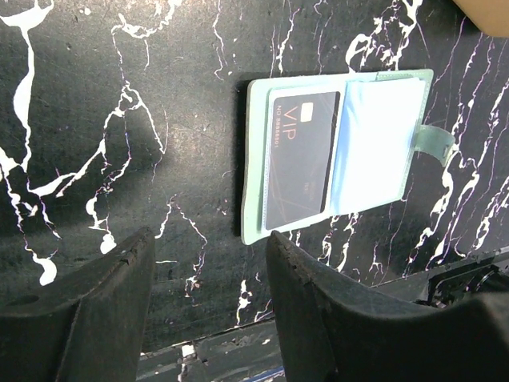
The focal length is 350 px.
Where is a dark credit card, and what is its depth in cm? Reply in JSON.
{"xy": [304, 113], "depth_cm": 20.8}
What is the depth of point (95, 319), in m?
0.074
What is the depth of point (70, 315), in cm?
6.2
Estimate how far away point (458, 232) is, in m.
0.369
